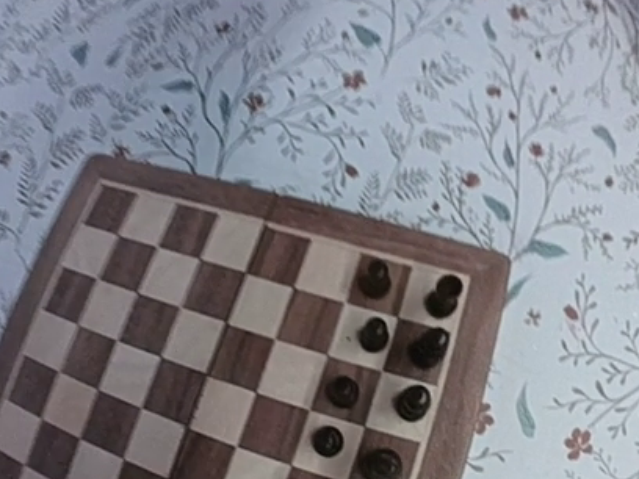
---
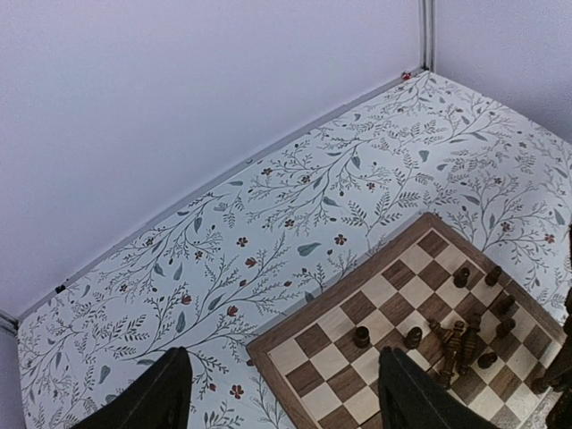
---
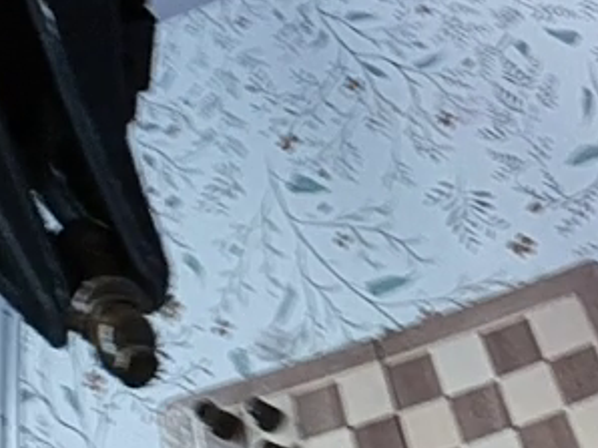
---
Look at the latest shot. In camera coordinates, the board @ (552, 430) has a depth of 33.9 cm.
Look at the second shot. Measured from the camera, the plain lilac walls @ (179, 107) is 45.7 cm away.
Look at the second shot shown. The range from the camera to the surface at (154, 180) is 50.6 cm.
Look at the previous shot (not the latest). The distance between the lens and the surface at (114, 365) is 35.0 cm.
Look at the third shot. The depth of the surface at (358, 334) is 43.4 cm.
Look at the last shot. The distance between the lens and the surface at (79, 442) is 44.6 cm.
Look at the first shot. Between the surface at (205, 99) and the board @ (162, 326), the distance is 18.3 cm.
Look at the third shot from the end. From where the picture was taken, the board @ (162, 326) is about 29.0 cm away.
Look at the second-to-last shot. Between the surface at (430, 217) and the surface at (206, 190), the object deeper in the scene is the surface at (206, 190).
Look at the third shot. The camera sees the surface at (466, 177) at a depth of 47.8 cm.
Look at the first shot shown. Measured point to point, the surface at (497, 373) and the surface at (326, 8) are 31.6 cm apart.
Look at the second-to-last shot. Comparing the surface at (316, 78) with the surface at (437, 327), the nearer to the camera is the surface at (437, 327).
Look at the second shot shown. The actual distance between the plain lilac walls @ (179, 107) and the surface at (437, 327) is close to 47.2 cm.
